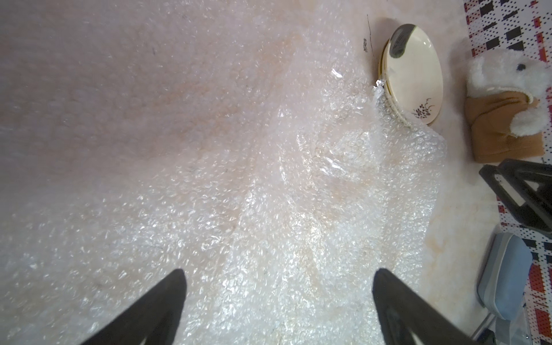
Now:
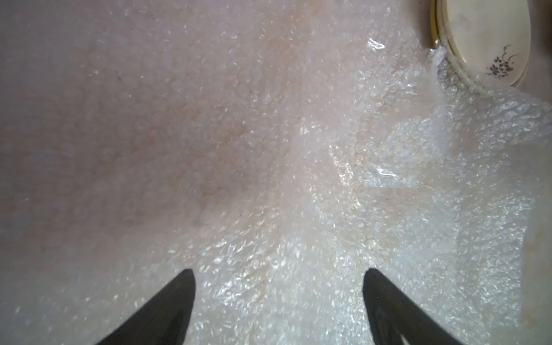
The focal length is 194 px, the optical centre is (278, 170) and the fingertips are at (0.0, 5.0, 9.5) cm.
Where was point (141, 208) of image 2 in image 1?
[154, 146]
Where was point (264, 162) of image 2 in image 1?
[249, 136]
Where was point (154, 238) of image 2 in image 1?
[161, 168]
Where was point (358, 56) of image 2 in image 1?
[324, 79]
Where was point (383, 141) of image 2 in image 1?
[336, 142]
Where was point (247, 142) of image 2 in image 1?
[239, 119]
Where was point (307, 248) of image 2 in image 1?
[271, 204]
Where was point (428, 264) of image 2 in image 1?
[361, 243]
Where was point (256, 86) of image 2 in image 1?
[251, 82]
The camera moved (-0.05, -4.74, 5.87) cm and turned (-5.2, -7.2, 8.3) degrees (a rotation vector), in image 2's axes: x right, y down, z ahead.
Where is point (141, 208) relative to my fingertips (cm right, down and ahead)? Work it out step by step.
Match in image 1: (154, 146)
Lens distortion: small
Without the rotation = (154, 146) rotated by (5.2, 7.2, -8.3) degrees = (182, 146)
Parallax in y = 146 - 208 = -62 px
Pixels from centre = 146 - 170 = -24 px
Depth = (focal length * move down - pixels from centre * move ahead) / parallax = (194 * (-4.74) - (-24) * 5.87) / (-62) = (-919.56 - (-140.88)) / (-62) = -778.68 / (-62) = 12.6 cm
Right of the camera ~ -8.9 cm
Down from the camera ~ 2.3 cm
From the fingertips = (right, down, depth) - fingertips = (-8.9, 2.3, 12.6) - (0.0, 5.0, 9.5) = (-8.9, -2.7, 3.1) cm
Between the fingers? no
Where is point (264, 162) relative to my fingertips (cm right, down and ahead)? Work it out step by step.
Match in image 1: (249, 136)
Lens distortion: small
Without the rotation = (249, 136) rotated by (5.2, 7.2, -8.3) degrees = (267, 121)
Parallax in y = 121 - 162 = -41 px
Pixels from centre = 121 - 170 = -49 px
Depth = (focal length * move down - pixels from centre * move ahead) / parallax = (194 * (-4.74) - (-49) * 5.87) / (-41) = (-919.56 - (-287.63)) / (-41) = -631.93 / (-41) = 15.4 cm
Right of the camera = (x - centre x) * depth / focal length = (264 - 278) * 15.4 / 194 = -1.1 cm
Down from the camera = (y - centre y) * depth / focal length = (162 - 170) * 15.4 / 194 = -0.6 cm
From the fingertips = (right, down, depth) - fingertips = (-1.1, -0.6, 15.4) - (0.0, 5.0, 9.5) = (-1.1, -5.6, 5.9) cm
Between the fingers? no
